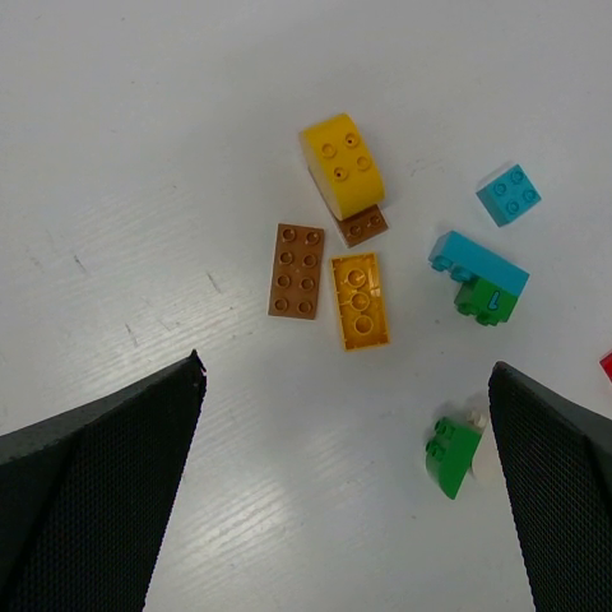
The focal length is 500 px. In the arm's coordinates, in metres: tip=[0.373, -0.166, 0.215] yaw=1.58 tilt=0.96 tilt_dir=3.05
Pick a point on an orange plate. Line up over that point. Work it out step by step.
Orange plate: at (360, 298)
Where the gripper would land: (315, 353)
Gap right in the image ≈ 0.029 m
Gap up in the image ≈ 0.039 m
Image right, in the arm's axes = (cos(yaw), sin(yaw)) = (cos(1.58), sin(1.58)) = (-0.009, 1.000)
Image up, in the arm's axes = (-sin(yaw), cos(yaw)) = (-1.000, -0.009)
Move = gap right × image right + gap up × image up = 0.029 × (-0.009, 1.000) + 0.039 × (-1.000, -0.009) = (-0.039, 0.029) m
New position = tip + move = (0.373, -0.166) + (-0.039, 0.029) = (0.334, -0.137) m
Distance to move = √((-0.039)² + 0.029²) = 0.049 m
Lined up before moving (within 0.02 m)? 0.049 ≥ 0.02, so no
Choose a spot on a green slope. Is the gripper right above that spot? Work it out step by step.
Green slope: at (450, 449)
Where the gripper would land: (315, 353)
Gap right in the image ≈ 0.090 m
Gap up in the image ≈ -0.062 m
Image right, in the arm's axes = (cos(yaw), sin(yaw)) = (cos(1.58), sin(1.58)) = (-0.009, 1.000)
Image up, in the arm's axes = (-sin(yaw), cos(yaw)) = (-1.000, -0.009)
Move = gap right × image right + gap up × image up = 0.090 × (-0.009, 1.000) + (-0.062) × (-1.000, -0.009) = (0.061, 0.091) m
New position = tip + move = (0.373, -0.166) + (0.061, 0.091) = (0.434, -0.075) m
Distance to move = √(0.061² + 0.091²) = 0.110 m
Lined up (within 0.02 m)? 0.110 ≥ 0.02, so no
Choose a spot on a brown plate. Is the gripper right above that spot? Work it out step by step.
Brown plate: at (296, 272)
Where the gripper would land: (315, 353)
Gap right in the image ≈ -0.014 m
Gap up in the image ≈ 0.056 m
Image right, in the arm's axes = (cos(yaw), sin(yaw)) = (cos(1.58), sin(1.58)) = (-0.009, 1.000)
Image up, in the arm's axes = (-sin(yaw), cos(yaw)) = (-1.000, -0.009)
Move = gap right × image right + gap up × image up = -0.014 × (-0.009, 1.000) + 0.056 × (-1.000, -0.009) = (-0.056, -0.015) m
New position = tip + move = (0.373, -0.166) + (-0.056, -0.015) = (0.317, -0.181) m
Distance to move = √((-0.056)² + (-0.015)²) = 0.058 m
Lined up (within 0.02 m)? 0.058 ≥ 0.02, so no
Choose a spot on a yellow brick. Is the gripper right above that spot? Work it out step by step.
Yellow brick: at (343, 165)
Where the gripper would land: (315, 353)
Gap right in the image ≈ 0.013 m
Gap up in the image ≈ 0.119 m
Image right, in the arm's axes = (cos(yaw), sin(yaw)) = (cos(1.58), sin(1.58)) = (-0.009, 1.000)
Image up, in the arm's axes = (-sin(yaw), cos(yaw)) = (-1.000, -0.009)
Move = gap right × image right + gap up × image up = 0.013 × (-0.009, 1.000) + 0.119 × (-1.000, -0.009) = (-0.119, 0.012) m
New position = tip + move = (0.373, -0.166) + (-0.119, 0.012) = (0.254, -0.154) m
Distance to move = √((-0.119)² + 0.012²) = 0.120 m
Lined up (within 0.02 m)? 0.120 ≥ 0.02, so no
